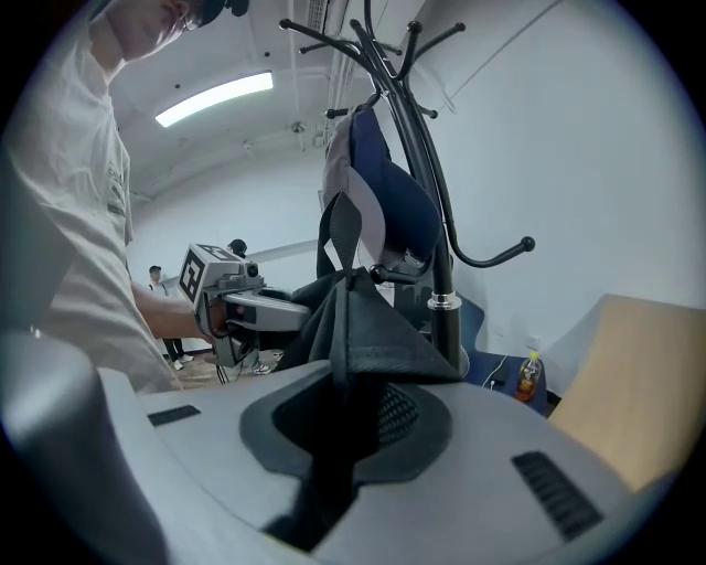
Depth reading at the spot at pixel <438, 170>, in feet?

0.7

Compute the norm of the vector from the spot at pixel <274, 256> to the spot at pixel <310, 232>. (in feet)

2.2

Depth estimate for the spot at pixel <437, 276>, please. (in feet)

0.8

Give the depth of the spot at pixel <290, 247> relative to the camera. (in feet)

8.1

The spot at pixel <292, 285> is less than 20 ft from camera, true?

yep

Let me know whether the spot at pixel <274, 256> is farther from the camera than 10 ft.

nope

